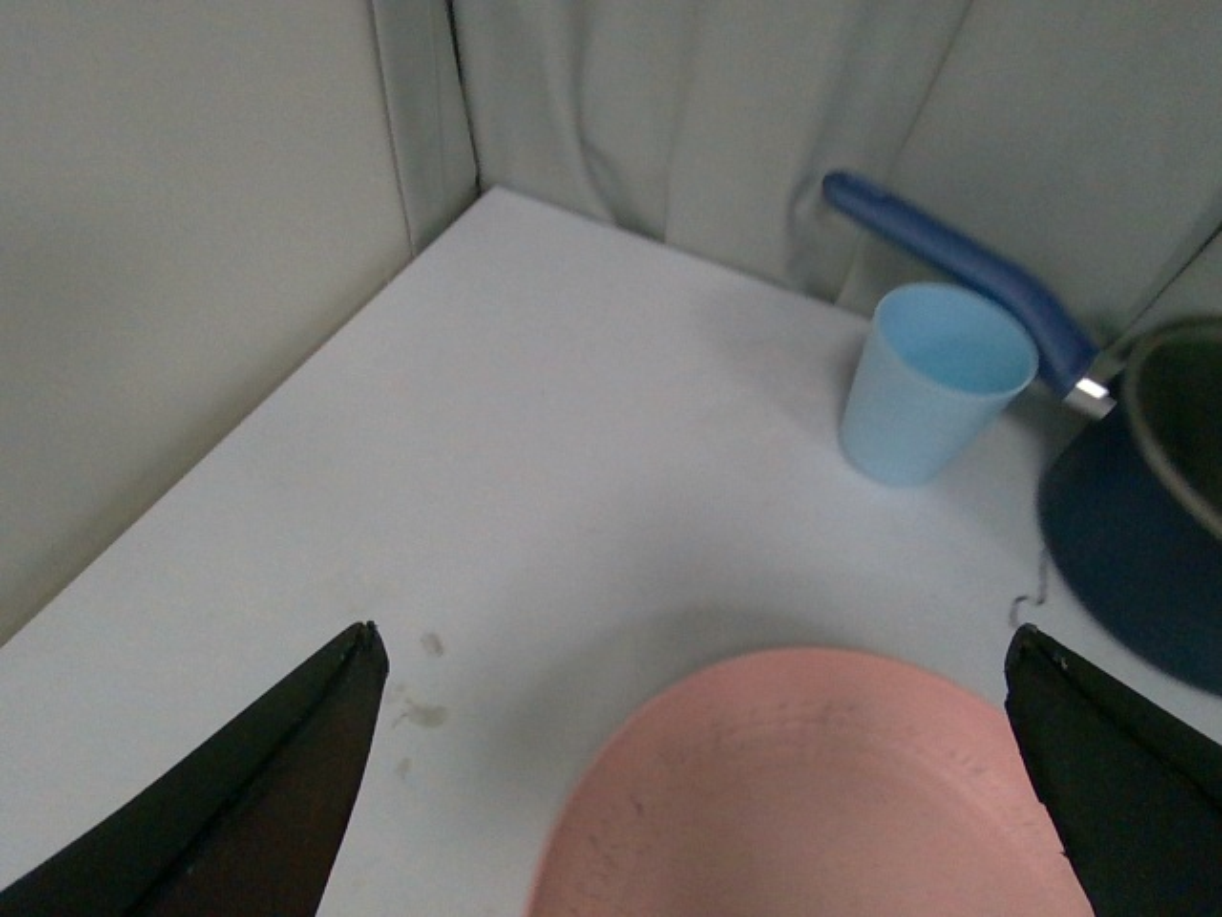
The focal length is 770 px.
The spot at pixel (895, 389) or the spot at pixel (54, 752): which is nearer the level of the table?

the spot at pixel (54, 752)

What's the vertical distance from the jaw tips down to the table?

0.218 metres

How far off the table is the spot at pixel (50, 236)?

0.127 metres

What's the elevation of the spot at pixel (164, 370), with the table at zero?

0.046 metres

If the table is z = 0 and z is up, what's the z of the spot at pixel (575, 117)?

0.080 metres

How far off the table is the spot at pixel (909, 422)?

0.056 metres

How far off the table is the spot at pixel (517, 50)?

0.113 metres

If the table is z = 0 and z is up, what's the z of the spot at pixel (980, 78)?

0.167 metres

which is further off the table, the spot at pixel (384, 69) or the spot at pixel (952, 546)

the spot at pixel (384, 69)

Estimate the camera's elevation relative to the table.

0.310 metres

